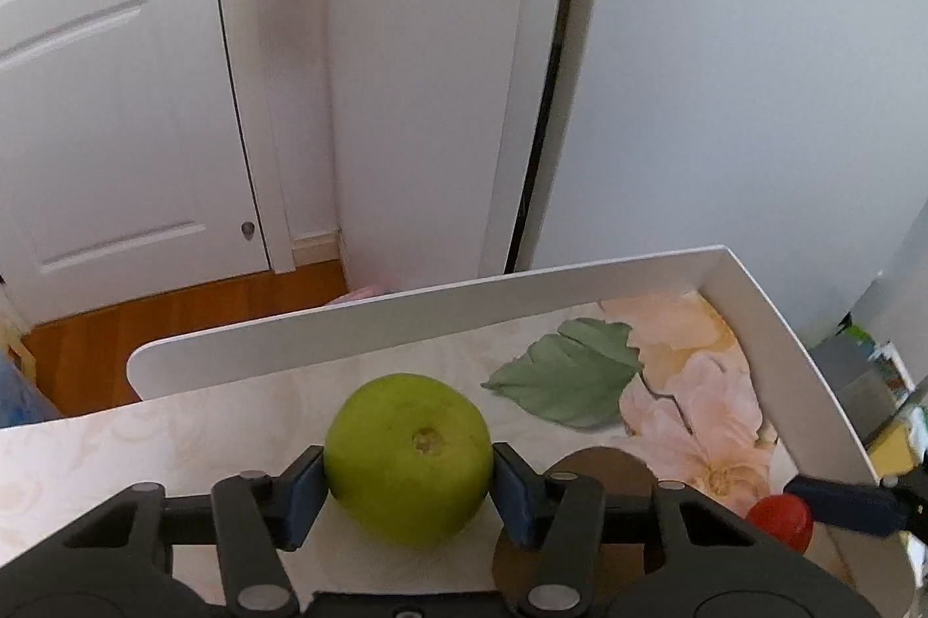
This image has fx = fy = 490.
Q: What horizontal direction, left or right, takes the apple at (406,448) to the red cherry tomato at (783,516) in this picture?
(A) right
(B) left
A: (A) right
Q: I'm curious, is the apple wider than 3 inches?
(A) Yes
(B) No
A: (B) No
